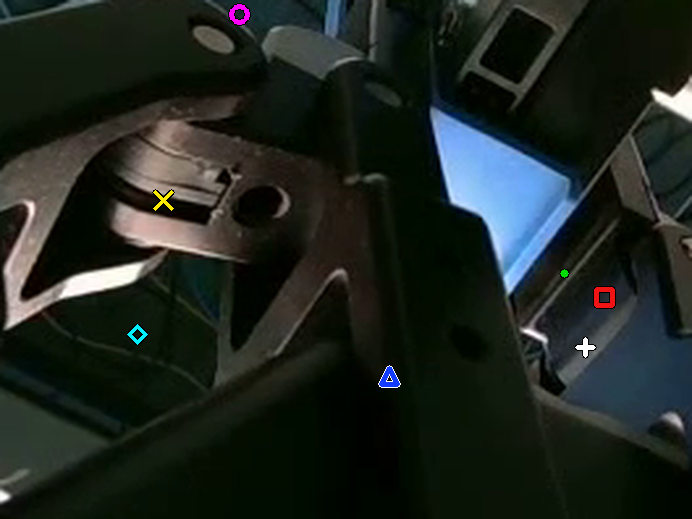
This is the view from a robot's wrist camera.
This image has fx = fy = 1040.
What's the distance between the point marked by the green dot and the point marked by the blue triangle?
67 millimeters
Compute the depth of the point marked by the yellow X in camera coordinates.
About 116 millimeters.
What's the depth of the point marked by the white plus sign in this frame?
Around 135 millimeters.
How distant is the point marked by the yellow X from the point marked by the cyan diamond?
I'd say 1772 millimeters.
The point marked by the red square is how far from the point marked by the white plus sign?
About 7 millimeters, straight-line.
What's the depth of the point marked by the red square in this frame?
About 136 millimeters.
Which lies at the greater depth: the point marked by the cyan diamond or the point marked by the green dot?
That's the point marked by the cyan diamond.
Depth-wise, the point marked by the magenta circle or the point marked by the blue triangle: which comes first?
The point marked by the blue triangle is the nearer one.
